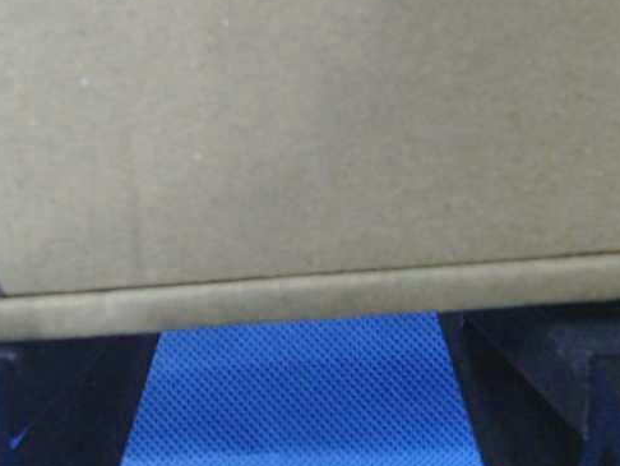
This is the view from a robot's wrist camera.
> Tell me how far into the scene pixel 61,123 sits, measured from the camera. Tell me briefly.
About 8.4 cm from the camera.
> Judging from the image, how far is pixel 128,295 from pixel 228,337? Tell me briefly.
About 8.7 cm, straight-line.
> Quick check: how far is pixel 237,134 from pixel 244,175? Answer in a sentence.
The distance is about 0.5 cm.
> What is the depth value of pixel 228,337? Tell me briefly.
Looks like 17.9 cm.
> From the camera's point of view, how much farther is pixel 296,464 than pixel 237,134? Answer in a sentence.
Depth difference is 10.2 cm.
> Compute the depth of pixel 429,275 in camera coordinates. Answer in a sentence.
I'd estimate 9.2 cm.
